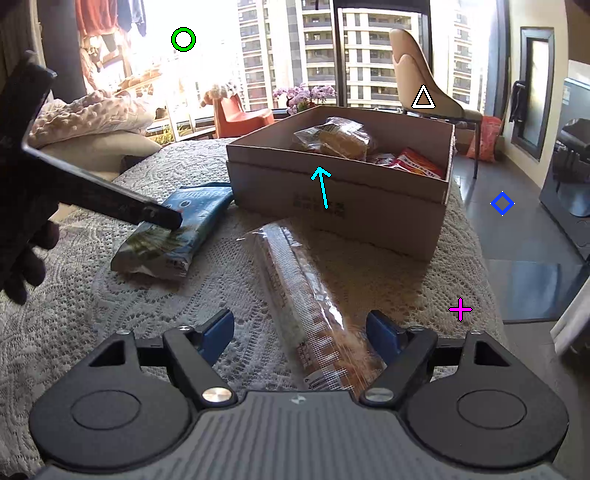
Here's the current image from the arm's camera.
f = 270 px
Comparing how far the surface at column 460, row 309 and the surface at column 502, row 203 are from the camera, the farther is the surface at column 502, row 203.
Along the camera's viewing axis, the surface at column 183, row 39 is one hundred seventy-three centimetres out.
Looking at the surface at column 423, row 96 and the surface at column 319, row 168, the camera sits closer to the surface at column 319, row 168.
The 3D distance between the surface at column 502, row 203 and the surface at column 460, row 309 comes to one hundred fifty-four centimetres.
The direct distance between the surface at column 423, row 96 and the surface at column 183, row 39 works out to two hundred three centimetres.
